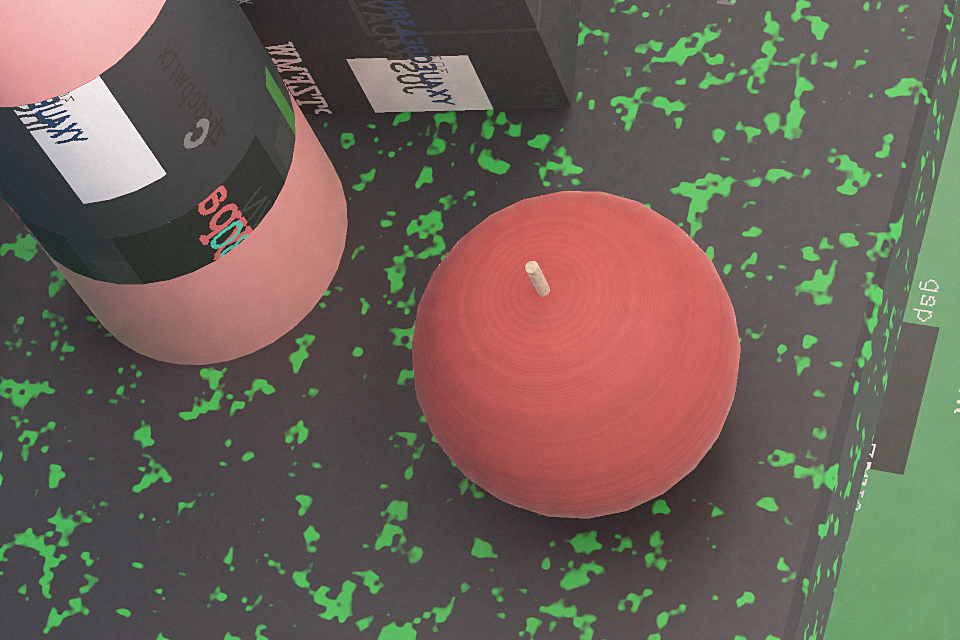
[request] Find the depth of the spot at x=550, y=85. Measure in centimeters. No need to be exact.
[reply] 71 cm or so.
[request] Looking at this photo, what's the depth of the spot at x=507, y=9, in centimeters? No need to be exact.
[reply] The spot at x=507, y=9 sits about 68 cm away.
[request] Can you tell me whether the spot at x=164, y=38 or the spot at x=410, y=114 is closer to the camera?
[reply] Going with the spot at x=164, y=38.
[request] What's the depth of the spot at x=616, y=246 in this frame, in centimeters? No need to be exact.
[reply] It's 64 cm away.
[request] How far is the spot at x=474, y=385 from where the picture was taken, in centimeters? No need to be exact.
[reply] Roughly 64 cm.
[request] Kindly provide the distance between the spot at x=474, y=385 and the spot at x=507, y=9. Measure in centimeters. No need to be exact.
[reply] I'd say 9 cm.
